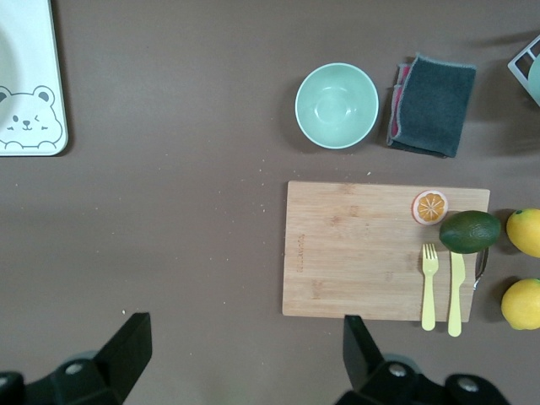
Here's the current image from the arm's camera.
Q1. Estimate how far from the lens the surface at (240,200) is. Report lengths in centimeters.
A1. 54.9

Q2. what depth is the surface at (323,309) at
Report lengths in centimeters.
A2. 56.7

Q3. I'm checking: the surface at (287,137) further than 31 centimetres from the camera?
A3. Yes

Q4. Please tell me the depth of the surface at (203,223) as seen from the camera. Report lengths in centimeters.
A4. 55.8

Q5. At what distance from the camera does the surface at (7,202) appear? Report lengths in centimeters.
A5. 56.3

